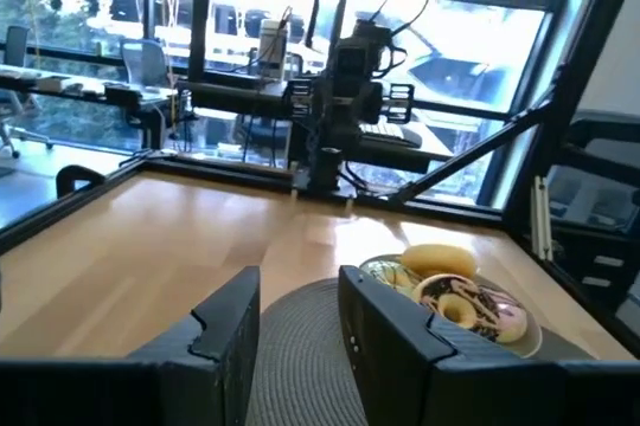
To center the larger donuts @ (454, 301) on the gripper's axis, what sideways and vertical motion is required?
right by 17.1 cm and down by 14.8 cm
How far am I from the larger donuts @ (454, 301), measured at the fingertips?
32.0 cm
